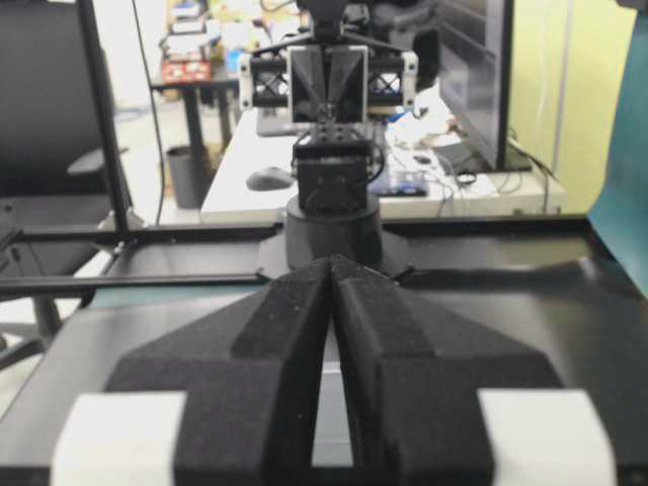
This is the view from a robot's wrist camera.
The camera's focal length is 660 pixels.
does the monitor near (471, 71) sit further than 60 inches away from the lens
True or false? -> false
does the point at (468, 399) sit further than 2 inches away from the lens
True or false? -> true
does the point at (469, 184) sit further than 110 inches away from the lens
True or false? -> false
does the point at (459, 77) sit further than 22 inches away from the lens
True or false? -> true
does the point at (357, 61) sit further than 50 inches away from the lens
True or false? -> false
does the point at (285, 362) sit further than 7 inches away from the lens
True or false? -> false
Is the point at (253, 396) farther from the camera than the point at (517, 203)? True or false? -> false
